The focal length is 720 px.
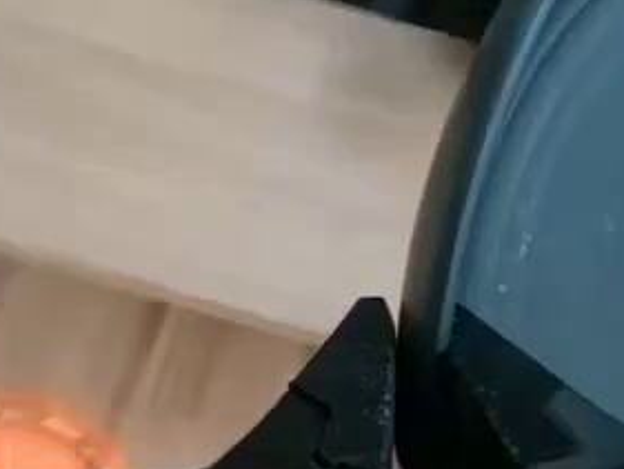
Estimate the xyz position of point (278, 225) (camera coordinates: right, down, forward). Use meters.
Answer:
(-0.014, -0.004, 0.313)

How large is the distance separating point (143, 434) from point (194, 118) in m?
0.18

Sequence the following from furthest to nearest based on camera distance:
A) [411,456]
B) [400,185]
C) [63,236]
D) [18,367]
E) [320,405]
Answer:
1. [18,367]
2. [400,185]
3. [63,236]
4. [411,456]
5. [320,405]

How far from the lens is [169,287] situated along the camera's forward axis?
0.958 ft

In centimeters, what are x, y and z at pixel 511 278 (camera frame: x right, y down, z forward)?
(3.4, 0.7, 12.1)

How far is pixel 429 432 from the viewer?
3.47 inches

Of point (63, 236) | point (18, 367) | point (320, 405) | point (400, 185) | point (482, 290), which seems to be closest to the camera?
point (320, 405)

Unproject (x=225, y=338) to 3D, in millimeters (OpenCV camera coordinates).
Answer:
(-52, 63, 441)

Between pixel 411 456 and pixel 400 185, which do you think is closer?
pixel 411 456

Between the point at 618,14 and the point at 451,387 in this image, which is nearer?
the point at 451,387

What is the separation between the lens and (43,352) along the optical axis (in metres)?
0.42

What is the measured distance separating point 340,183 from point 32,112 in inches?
5.70

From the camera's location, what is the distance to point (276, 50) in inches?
14.73

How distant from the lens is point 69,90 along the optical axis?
1.116 ft

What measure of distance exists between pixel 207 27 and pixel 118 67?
5.3 cm

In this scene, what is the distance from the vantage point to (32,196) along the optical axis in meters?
0.31

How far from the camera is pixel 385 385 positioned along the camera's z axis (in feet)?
0.25

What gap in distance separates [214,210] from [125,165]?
46mm

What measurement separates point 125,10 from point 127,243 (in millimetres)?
142

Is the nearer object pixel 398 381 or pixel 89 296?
pixel 398 381

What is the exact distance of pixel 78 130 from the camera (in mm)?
329

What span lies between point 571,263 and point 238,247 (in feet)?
0.63

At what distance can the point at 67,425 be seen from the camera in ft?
1.32
